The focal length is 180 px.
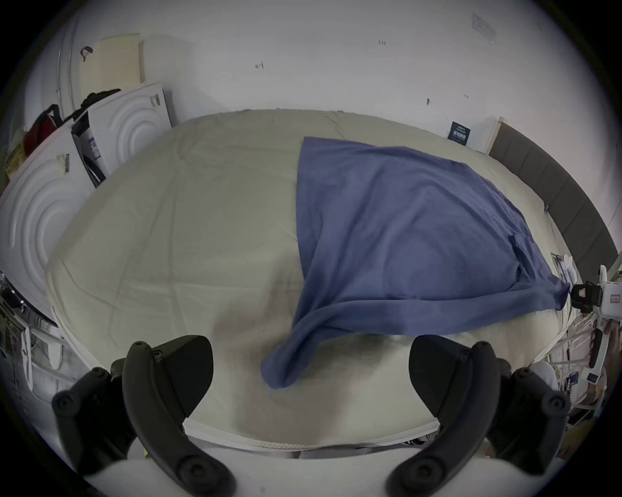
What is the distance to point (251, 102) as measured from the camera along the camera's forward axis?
31.56 inches

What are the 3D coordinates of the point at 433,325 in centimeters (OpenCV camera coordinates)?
(11.1, 7.0, 13.5)

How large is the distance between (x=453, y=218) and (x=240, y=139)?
51.7 cm

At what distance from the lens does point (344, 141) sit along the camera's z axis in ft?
1.360

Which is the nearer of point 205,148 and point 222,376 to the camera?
point 222,376

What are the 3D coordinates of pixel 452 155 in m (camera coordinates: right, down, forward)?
(0.536, -0.356, 0.506)

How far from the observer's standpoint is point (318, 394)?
120 mm

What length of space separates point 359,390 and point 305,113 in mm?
892

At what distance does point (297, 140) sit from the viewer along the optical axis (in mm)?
408

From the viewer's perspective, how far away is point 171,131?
0.581 m

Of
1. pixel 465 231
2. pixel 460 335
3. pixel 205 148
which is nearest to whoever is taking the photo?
pixel 460 335

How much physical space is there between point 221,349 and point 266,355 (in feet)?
0.139

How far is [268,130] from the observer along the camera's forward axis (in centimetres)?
46.9

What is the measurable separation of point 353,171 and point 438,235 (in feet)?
0.615

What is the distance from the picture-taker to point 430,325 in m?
0.135

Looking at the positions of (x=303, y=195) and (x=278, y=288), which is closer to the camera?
(x=278, y=288)

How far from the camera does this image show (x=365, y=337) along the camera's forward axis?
0.151 m

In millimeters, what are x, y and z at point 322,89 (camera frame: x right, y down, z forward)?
(60, -861, 748)

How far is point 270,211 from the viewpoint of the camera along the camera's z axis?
0.243 meters

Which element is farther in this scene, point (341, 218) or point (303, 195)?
point (303, 195)

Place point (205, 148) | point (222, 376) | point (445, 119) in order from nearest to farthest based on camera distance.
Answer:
point (222, 376)
point (205, 148)
point (445, 119)

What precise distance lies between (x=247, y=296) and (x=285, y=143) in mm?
373

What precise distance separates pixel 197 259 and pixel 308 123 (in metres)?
0.564
